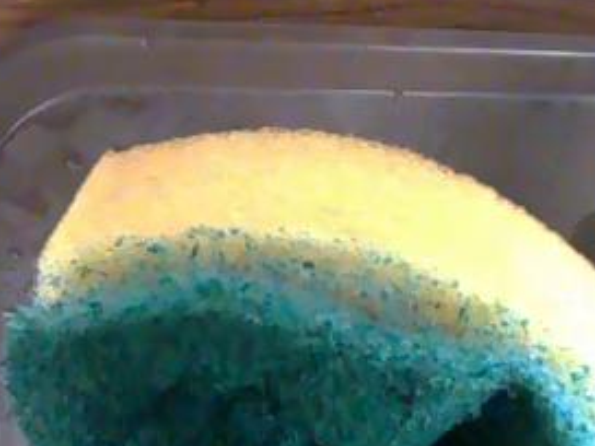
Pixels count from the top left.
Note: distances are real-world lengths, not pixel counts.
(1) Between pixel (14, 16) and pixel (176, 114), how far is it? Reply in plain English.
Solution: Straight line: 1.7 inches.
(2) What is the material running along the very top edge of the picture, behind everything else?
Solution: A brown, wood-like surface
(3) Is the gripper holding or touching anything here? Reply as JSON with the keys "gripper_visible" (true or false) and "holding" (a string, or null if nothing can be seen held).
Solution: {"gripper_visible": false, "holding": null}
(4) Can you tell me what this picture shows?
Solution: It shows a close-up of a yellow sponge with a rough green side, lying in a clear plastic container on a brown surface.
